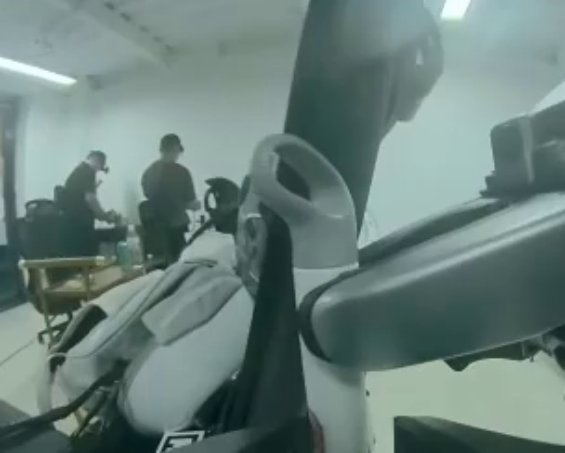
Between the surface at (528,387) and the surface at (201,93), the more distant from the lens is the surface at (201,93).
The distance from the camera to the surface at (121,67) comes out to 3.36 m.
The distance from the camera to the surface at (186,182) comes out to 2.52 m.
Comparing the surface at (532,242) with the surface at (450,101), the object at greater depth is the surface at (450,101).
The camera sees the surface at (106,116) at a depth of 3.51 m.
